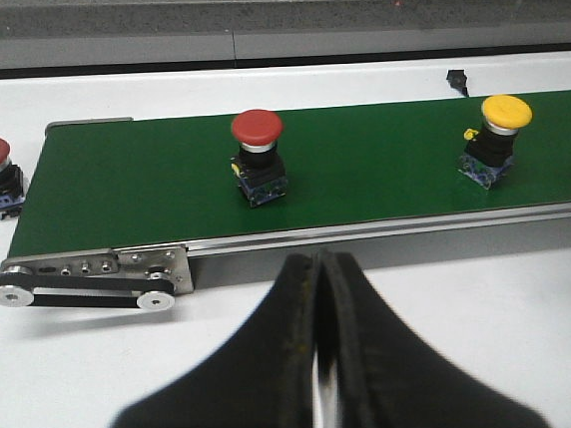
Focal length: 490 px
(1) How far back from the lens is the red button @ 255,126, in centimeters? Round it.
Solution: Roughly 36 centimeters
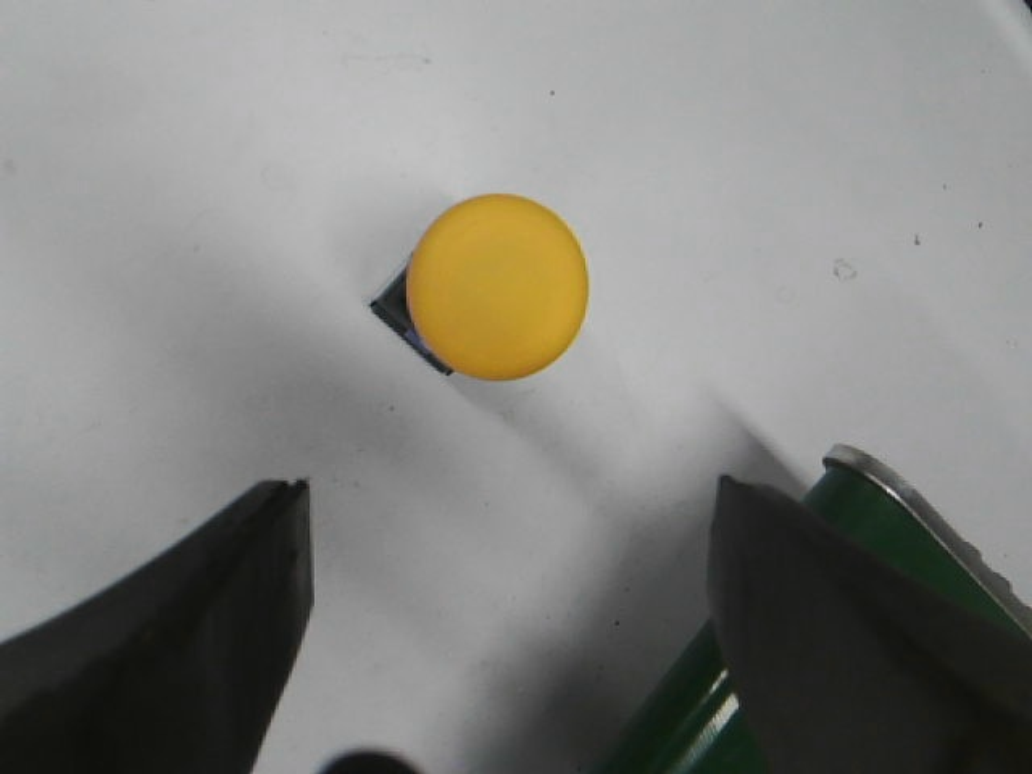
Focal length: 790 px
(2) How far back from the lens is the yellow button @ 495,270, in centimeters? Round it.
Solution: Roughly 16 centimeters
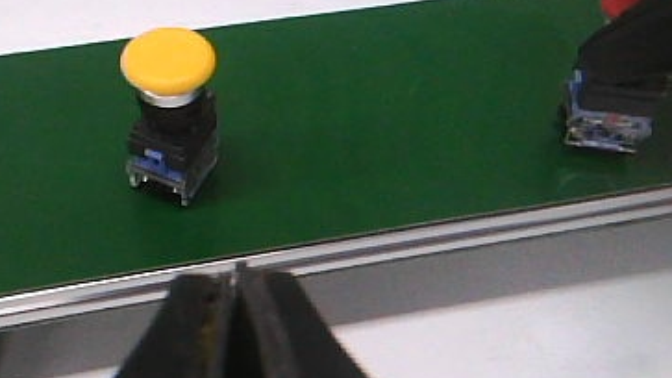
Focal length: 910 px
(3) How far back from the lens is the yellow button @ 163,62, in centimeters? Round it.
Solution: Roughly 35 centimeters
